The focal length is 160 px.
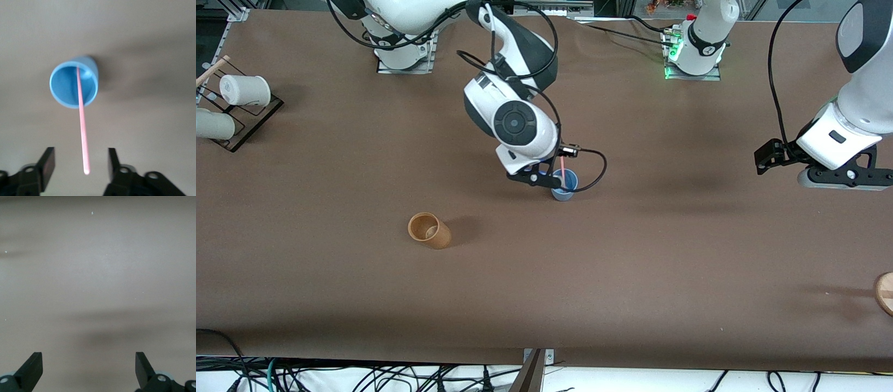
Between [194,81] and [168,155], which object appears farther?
[168,155]

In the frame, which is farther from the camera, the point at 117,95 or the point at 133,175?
the point at 117,95

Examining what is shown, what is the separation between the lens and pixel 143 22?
0.295m

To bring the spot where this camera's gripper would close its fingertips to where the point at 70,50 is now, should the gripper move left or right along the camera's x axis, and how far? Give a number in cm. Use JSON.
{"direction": "left", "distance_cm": 4.2}

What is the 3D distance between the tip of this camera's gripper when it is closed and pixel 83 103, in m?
0.125

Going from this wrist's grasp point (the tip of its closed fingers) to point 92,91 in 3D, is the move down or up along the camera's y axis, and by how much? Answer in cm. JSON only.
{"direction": "up", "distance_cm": 7.3}

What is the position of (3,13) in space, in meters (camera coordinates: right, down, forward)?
(-0.188, -0.169, 0.307)

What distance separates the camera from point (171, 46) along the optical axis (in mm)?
310

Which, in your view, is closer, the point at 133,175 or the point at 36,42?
the point at 133,175

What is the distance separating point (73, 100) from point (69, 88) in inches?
1.21

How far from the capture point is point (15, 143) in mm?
470

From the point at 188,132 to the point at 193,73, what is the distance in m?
0.157

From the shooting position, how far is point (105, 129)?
1.362 ft

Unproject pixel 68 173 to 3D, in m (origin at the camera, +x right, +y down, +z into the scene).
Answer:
(-0.096, 0.246, 0.510)

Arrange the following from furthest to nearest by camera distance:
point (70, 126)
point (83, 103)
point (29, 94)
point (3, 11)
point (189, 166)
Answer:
point (189, 166) > point (70, 126) > point (29, 94) > point (3, 11) > point (83, 103)

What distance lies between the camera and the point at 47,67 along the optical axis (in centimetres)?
35.1

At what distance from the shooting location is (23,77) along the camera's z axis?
1.202 ft

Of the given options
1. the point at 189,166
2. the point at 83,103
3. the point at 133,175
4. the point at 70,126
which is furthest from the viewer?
the point at 189,166

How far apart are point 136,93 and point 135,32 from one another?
12.8 cm

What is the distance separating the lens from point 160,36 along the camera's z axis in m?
0.304

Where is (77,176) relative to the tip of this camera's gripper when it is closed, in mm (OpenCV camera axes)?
(-52, 198, 350)

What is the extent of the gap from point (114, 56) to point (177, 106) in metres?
0.185

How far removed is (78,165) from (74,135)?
121 millimetres

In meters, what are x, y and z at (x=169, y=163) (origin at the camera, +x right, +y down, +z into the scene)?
(0.202, 0.185, 0.451)

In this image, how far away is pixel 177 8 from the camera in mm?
280

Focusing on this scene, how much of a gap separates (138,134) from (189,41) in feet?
0.783

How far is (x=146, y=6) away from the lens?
0.283 m
